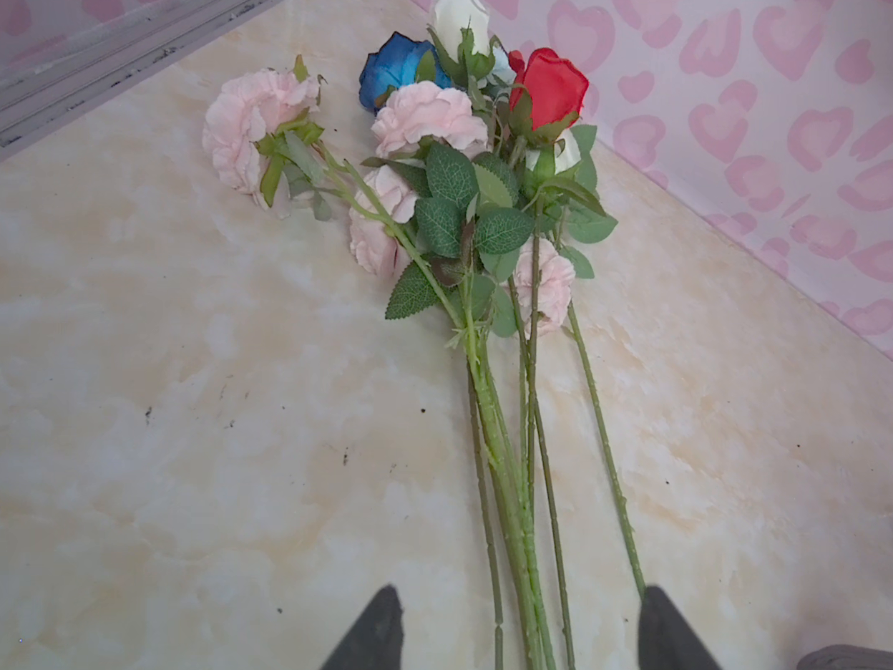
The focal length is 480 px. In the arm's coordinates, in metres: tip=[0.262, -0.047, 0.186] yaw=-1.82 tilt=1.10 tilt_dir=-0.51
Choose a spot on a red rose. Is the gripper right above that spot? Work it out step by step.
Red rose: at (556, 84)
Going straight down, the gripper lands at: (338, 653)
Offset right in the image ≈ 0.062 m
Offset up in the image ≈ 0.306 m
Image right, in the arm's axes = (cos(yaw), sin(yaw)) = (cos(-1.82), sin(-1.82)) = (-0.247, -0.969)
Image up, in the arm's axes = (-sin(yaw), cos(yaw)) = (0.969, -0.247)
Move = offset right × image right + offset up × image up = 0.062 × (-0.247, -0.969) + 0.306 × (0.969, -0.247) = (0.281, -0.136) m
New position = tip + move = (0.262, -0.047) + (0.281, -0.136) = (0.543, -0.183) m
Distance to move = √(0.281² + (-0.136)²) = 0.312 m
Lined up (within 0.02 m)? 0.312 ≥ 0.02, so no
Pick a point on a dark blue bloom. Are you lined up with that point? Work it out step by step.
Dark blue bloom: at (388, 69)
Going straight down, the gripper lands at: (338, 653)
Offset right in the image ≈ -0.040 m (measured in the arm's xy plane; from this camera angle, the point appears right of the landing spot)
Offset up in the image ≈ 0.351 m
Image right, in the arm's axes = (cos(yaw), sin(yaw)) = (cos(-1.82), sin(-1.82)) = (-0.247, -0.969)
Image up, in the arm's axes = (-sin(yaw), cos(yaw)) = (0.969, -0.247)
Move = offset right × image right + offset up × image up = -0.040 × (-0.247, -0.969) + 0.351 × (0.969, -0.247) = (0.350, -0.048) m
New position = tip + move = (0.262, -0.047) + (0.350, -0.048) = (0.612, -0.095) m
Distance to move = √(0.350² + (-0.048)²) = 0.353 m
Lined up (within 0.02 m)? 0.353 ≥ 0.02, so no
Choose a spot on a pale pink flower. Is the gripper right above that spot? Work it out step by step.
Pale pink flower: at (422, 109)
Going straight down, the gripper lands at: (338, 653)
Offset right in the image ≈ -0.018 m (measured in the arm's xy plane; from this camera angle, the point appears right of the landing spot)
Offset up in the image ≈ 0.257 m
Image right, in the arm's axes = (cos(yaw), sin(yaw)) = (cos(-1.82), sin(-1.82)) = (-0.247, -0.969)
Image up, in the arm's axes = (-sin(yaw), cos(yaw)) = (0.969, -0.247)
Move = offset right × image right + offset up × image up = -0.018 × (-0.247, -0.969) + 0.257 × (0.969, -0.247) = (0.253, -0.046) m
New position = tip + move = (0.262, -0.047) + (0.253, -0.046) = (0.515, -0.093) m
Distance to move = √(0.253² + (-0.046)²) = 0.257 m
Lined up (within 0.02 m)? 0.257 ≥ 0.02, so no
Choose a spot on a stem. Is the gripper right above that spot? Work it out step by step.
Stem: at (617, 496)
Going straight down, the gripper lands at: (338, 653)
Offset right in the image ≈ 0.168 m
Offset up in the image ≈ 0.087 m
Image right, in the arm's axes = (cos(yaw), sin(yaw)) = (cos(-1.82), sin(-1.82)) = (-0.247, -0.969)
Image up, in the arm's axes = (-sin(yaw), cos(yaw)) = (0.969, -0.247)
Move = offset right × image right + offset up × image up = 0.168 × (-0.247, -0.969) + 0.087 × (0.969, -0.247) = (0.043, -0.184) m
New position = tip + move = (0.262, -0.047) + (0.043, -0.184) = (0.305, -0.231) m
Distance to move = √(0.043² + (-0.184)²) = 0.189 m
Lined up (within 0.02 m)? 0.189 ≥ 0.02, so no
